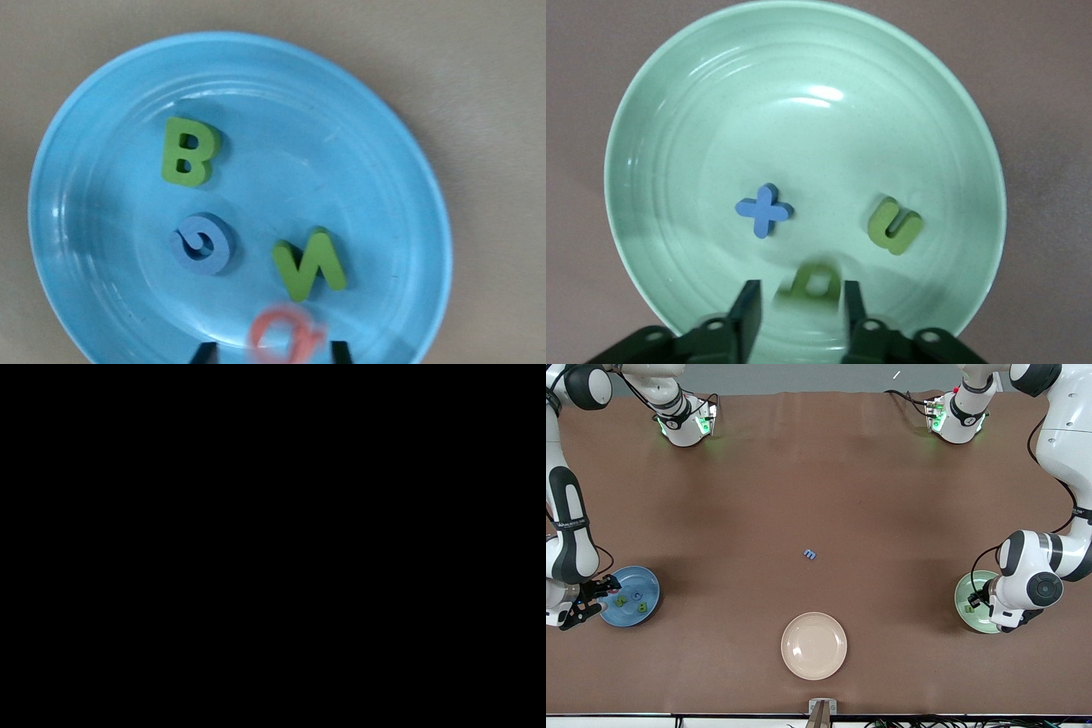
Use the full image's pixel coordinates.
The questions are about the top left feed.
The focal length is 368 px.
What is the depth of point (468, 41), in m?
0.145
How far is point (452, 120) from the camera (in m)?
0.155
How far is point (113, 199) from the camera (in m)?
0.181
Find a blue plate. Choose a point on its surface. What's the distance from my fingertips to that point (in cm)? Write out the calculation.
Where the fingertips would meet: at (273, 359), depth ≈ 16.4 cm
Blue plate: at (107, 283), depth ≈ 19.4 cm
Ahead = object depth − fingertip depth = 19.4 − 16.4 = 3.0 cm
Right of the fingertips ≈ -9.0 cm
Down from the fingertips ≈ -3.0 cm
Total distance = √(ahead² + right² + down²) = √(3.0² + (-9.0)² + (-3.0)²) = 9.9 cm
